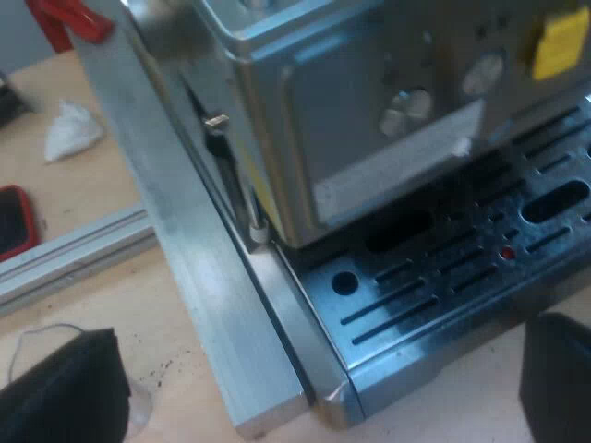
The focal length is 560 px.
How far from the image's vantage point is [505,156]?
0.430m

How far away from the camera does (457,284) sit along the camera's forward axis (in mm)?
385

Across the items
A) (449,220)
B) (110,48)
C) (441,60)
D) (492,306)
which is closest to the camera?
(441,60)

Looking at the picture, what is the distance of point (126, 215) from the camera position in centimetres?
46.6

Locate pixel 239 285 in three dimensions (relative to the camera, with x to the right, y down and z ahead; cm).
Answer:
(-4.6, 3.6, 40.3)

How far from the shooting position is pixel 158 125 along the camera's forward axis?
48.3 centimetres

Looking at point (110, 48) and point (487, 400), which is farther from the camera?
point (110, 48)

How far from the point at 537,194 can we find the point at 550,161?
32 millimetres

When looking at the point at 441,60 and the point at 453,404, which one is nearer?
the point at 441,60

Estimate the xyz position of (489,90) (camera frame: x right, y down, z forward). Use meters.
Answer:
(0.068, -0.053, 0.204)

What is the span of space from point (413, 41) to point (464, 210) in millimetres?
259

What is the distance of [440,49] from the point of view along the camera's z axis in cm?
17.8

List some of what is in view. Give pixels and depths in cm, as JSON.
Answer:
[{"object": "espresso machine", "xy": [368, 111], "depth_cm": 18.0}]

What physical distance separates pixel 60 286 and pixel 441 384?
31.5 centimetres

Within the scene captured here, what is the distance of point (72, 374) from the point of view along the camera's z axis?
3.82 inches

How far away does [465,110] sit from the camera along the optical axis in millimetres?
205

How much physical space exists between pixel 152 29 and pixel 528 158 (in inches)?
12.81

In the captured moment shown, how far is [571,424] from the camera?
98 millimetres
